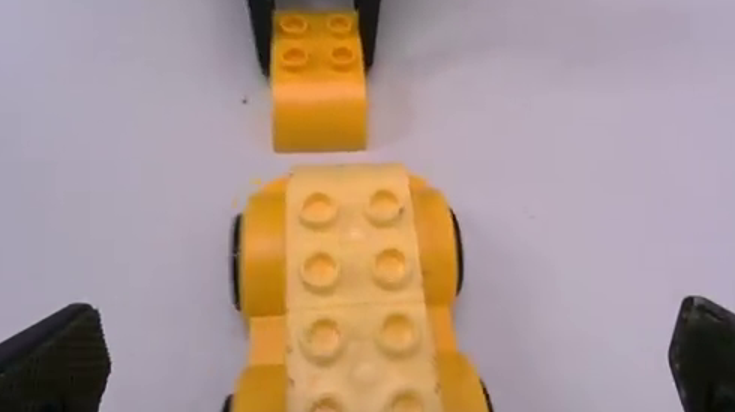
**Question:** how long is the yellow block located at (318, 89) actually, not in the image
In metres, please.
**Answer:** 0.050 metres

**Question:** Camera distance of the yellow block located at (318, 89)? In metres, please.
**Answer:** 0.195 metres

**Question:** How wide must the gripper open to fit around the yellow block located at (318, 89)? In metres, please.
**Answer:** 0.031 metres

